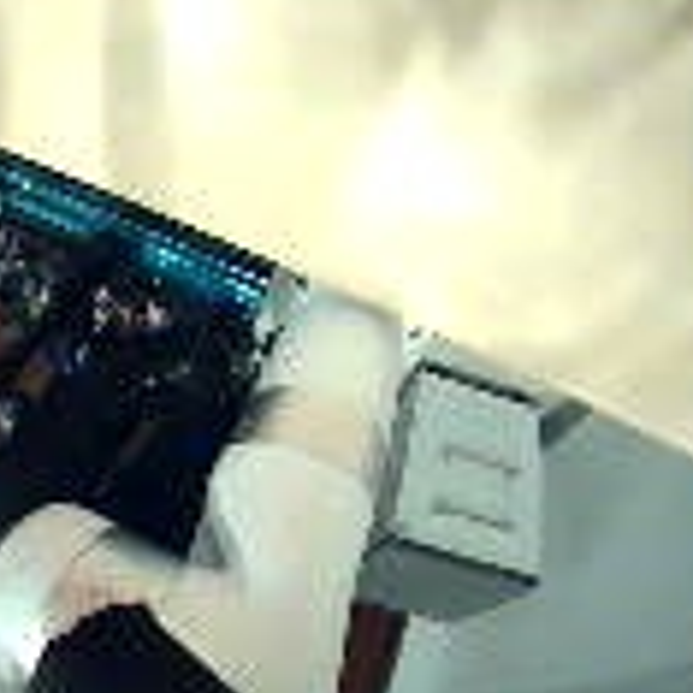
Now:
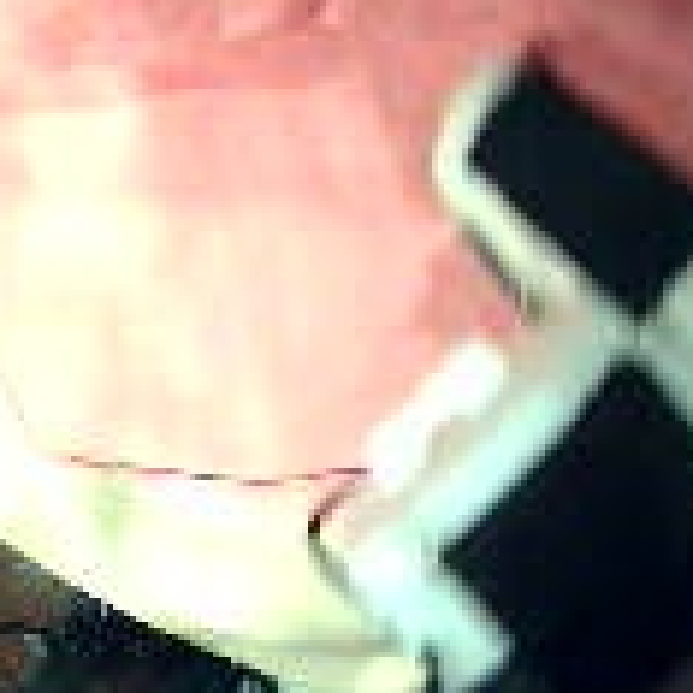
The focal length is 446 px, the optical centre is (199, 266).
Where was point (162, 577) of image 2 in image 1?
[174, 22]
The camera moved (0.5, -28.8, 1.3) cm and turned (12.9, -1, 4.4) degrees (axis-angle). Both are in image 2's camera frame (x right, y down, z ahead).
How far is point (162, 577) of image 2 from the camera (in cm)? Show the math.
In image 1: (174, 22)
Lens distortion: too large to triangulate
Depth by eye ≈ 25.6 cm
